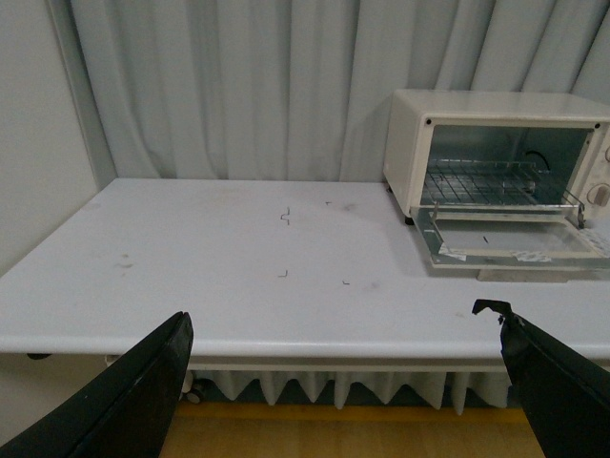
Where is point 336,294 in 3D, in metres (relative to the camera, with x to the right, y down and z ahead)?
(0.043, 0.080, 0.510)

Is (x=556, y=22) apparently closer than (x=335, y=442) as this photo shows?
Yes

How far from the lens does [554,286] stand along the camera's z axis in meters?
0.531

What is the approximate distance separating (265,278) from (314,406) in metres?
0.575

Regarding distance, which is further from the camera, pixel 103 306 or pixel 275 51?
pixel 275 51

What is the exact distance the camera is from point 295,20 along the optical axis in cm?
65.0

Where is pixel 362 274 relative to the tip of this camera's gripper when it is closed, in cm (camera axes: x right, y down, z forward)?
(7.5, 3.6, 44.7)

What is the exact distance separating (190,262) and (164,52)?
1.311 feet

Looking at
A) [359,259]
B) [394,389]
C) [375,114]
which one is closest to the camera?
[359,259]

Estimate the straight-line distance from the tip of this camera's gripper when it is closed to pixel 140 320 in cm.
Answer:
42.6

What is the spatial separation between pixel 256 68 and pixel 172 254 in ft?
1.228

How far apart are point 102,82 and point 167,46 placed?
142 mm

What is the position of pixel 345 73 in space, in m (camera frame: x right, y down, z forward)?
(0.076, -0.299, 0.706)

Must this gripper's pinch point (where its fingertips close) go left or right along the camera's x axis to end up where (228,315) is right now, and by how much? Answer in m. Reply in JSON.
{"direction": "left", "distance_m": 0.104}

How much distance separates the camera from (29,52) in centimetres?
58.7

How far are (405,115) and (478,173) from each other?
220 mm

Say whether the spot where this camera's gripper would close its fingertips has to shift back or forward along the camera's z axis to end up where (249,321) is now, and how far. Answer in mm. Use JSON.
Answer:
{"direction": "forward", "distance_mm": 365}

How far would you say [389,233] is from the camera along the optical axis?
660mm

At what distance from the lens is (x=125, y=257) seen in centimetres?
57.9

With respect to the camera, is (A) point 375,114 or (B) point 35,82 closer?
(B) point 35,82

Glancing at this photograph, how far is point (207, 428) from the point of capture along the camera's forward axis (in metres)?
0.931

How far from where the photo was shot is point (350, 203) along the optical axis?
2.507 feet

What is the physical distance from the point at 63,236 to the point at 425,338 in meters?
0.588

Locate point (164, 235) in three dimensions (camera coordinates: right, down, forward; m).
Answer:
(-0.238, 0.001, 0.643)

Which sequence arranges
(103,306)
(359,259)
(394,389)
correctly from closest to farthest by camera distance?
(103,306) → (359,259) → (394,389)

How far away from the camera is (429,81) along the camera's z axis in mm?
708

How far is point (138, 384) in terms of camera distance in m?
0.075
